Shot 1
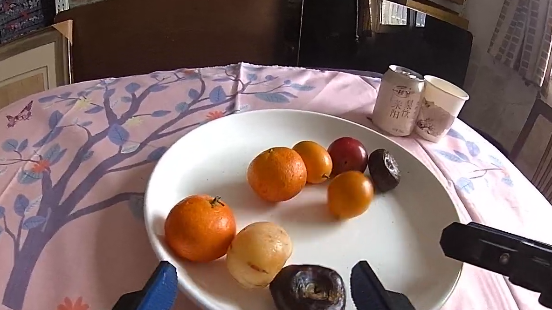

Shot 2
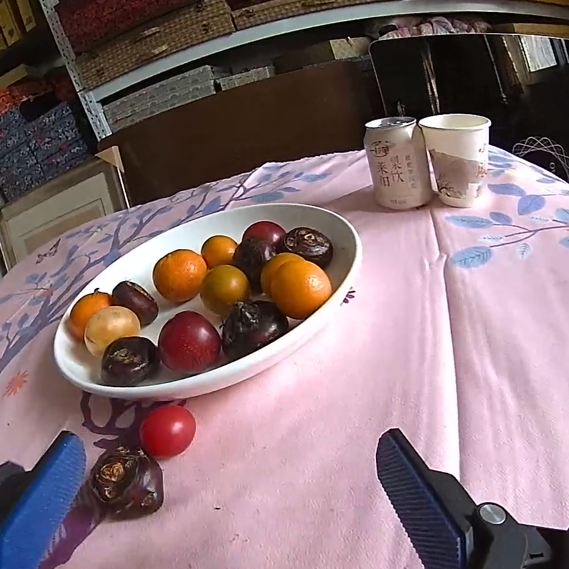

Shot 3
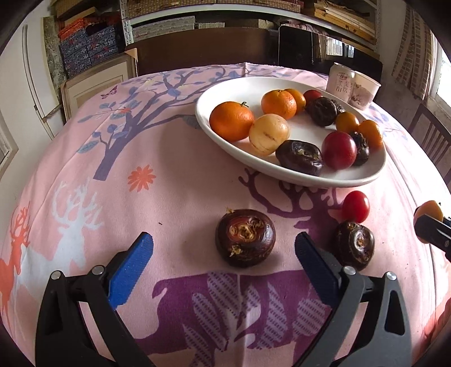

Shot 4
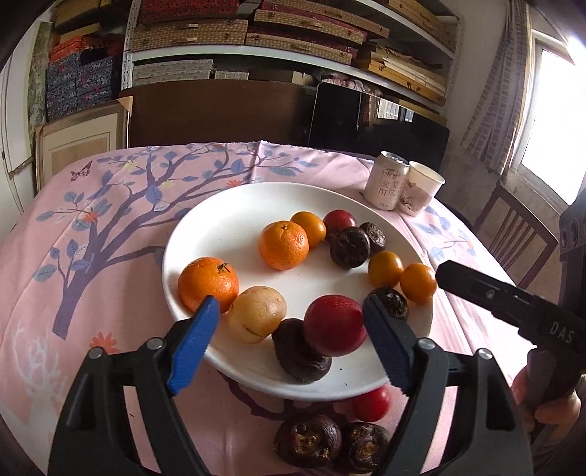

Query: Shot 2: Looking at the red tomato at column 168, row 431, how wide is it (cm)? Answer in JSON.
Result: {"answer_cm": 3.3}
